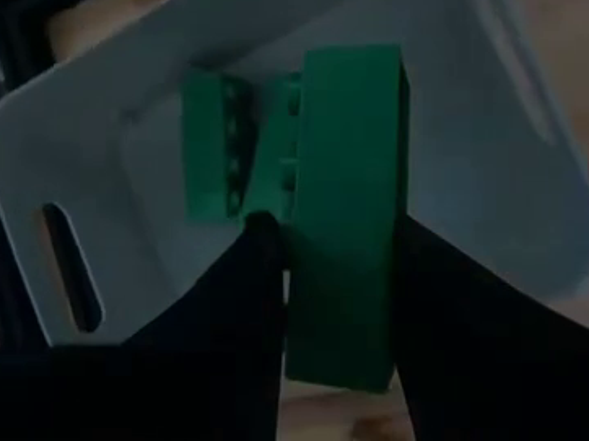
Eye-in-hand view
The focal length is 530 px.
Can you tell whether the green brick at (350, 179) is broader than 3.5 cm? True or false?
false
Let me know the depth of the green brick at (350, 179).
approx. 9.8 cm
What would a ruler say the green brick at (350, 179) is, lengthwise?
approx. 6.2 cm
